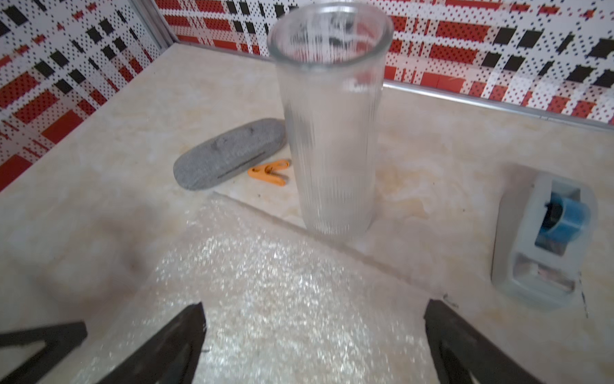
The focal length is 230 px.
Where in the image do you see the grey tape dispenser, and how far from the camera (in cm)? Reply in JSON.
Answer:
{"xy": [515, 238], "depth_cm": 21.9}

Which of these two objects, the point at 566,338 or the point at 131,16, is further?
the point at 131,16

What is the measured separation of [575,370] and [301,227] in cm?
27.7

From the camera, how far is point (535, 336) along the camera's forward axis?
0.686 feet

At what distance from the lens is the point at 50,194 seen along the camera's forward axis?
0.369 m

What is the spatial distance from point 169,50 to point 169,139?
0.970 feet

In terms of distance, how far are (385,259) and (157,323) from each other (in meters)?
0.259

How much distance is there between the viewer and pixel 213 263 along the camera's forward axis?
0.278 meters

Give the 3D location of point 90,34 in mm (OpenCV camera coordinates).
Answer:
(-443, -299, 474)

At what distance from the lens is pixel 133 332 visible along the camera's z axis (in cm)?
24.9

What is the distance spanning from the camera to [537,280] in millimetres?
196

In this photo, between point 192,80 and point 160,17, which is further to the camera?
point 160,17

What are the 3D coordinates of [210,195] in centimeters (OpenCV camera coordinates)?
(-13.8, 0.4, 33.0)

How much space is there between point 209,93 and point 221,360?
1.396 ft

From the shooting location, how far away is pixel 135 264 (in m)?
0.289

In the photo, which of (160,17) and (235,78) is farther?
(160,17)

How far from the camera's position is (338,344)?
22.3cm

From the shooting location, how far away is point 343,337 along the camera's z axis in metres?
0.225
